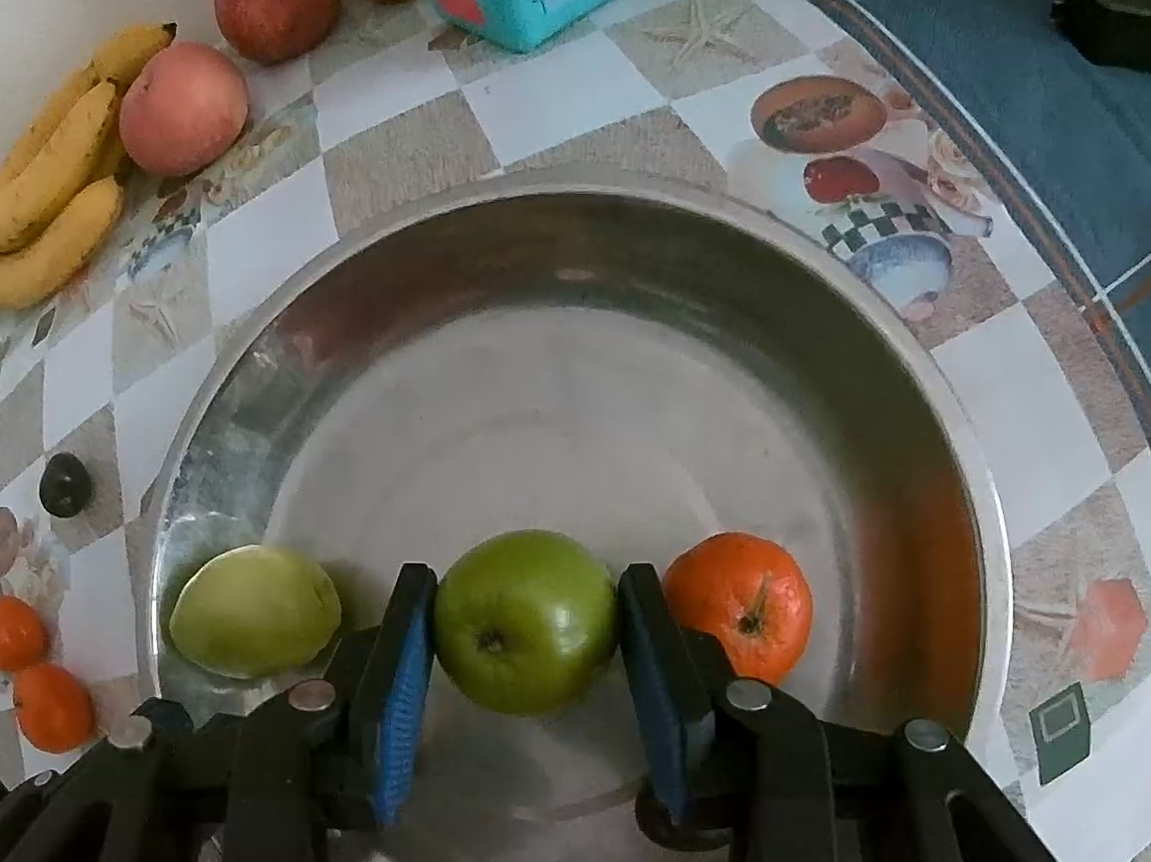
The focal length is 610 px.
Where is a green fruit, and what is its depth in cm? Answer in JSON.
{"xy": [526, 609], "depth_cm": 10.1}
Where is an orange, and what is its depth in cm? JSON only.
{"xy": [736, 587], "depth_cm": 12.0}
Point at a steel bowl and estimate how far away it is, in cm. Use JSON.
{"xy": [637, 367], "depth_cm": 17.0}
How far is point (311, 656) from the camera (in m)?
0.158
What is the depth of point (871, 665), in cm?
12.4
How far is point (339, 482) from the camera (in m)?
0.187
